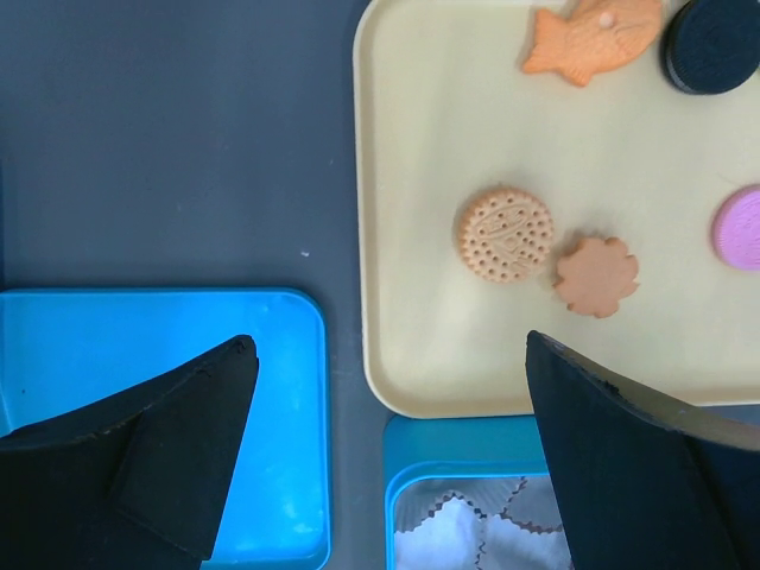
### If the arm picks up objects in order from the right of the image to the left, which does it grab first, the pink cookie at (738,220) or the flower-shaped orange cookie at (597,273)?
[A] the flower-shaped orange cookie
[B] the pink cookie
B

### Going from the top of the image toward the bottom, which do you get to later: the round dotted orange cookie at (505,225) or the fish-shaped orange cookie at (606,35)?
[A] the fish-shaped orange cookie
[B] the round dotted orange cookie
B

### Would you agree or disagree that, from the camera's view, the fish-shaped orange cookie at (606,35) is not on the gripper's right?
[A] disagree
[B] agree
A

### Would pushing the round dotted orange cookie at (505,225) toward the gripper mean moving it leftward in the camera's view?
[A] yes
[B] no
A

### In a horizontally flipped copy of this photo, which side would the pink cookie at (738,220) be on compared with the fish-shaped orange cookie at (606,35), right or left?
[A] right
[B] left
B

